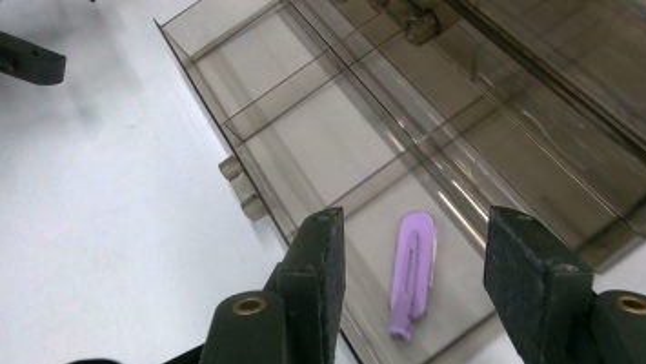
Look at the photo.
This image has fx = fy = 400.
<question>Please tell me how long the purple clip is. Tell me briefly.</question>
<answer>About 5.3cm, I think.</answer>
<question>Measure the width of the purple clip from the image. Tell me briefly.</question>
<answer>Close to 1.6cm.</answer>
